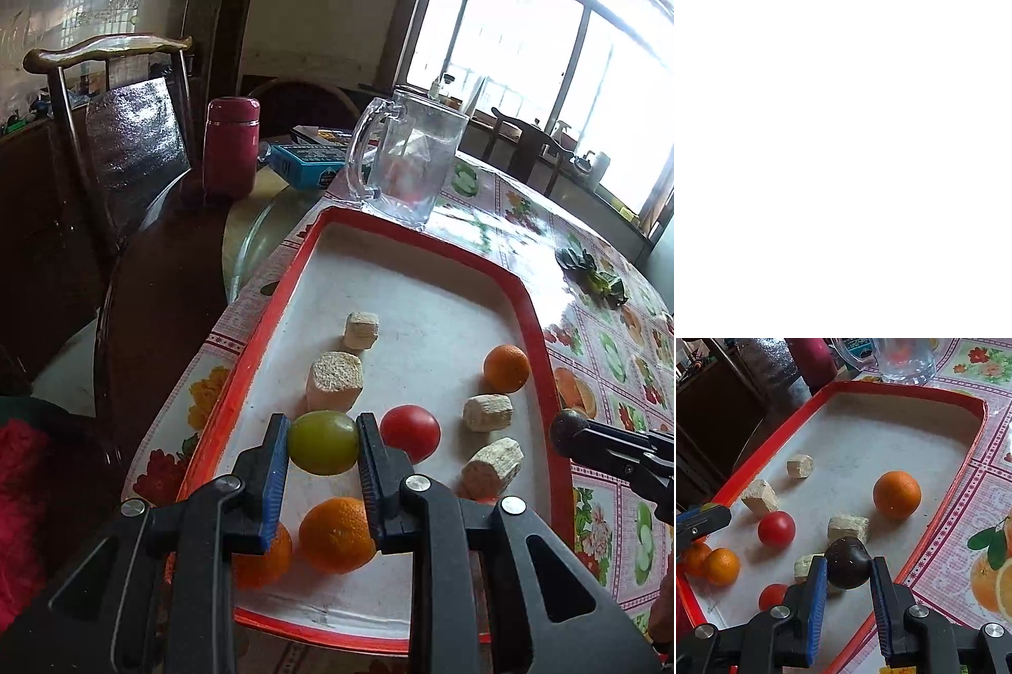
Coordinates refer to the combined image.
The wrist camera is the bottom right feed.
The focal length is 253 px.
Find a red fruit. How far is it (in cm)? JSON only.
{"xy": [776, 529], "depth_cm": 19.6}
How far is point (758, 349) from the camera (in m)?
0.573
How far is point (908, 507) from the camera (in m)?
0.170
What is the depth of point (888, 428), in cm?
25.3
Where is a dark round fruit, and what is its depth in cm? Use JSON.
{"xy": [846, 563], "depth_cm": 12.3}
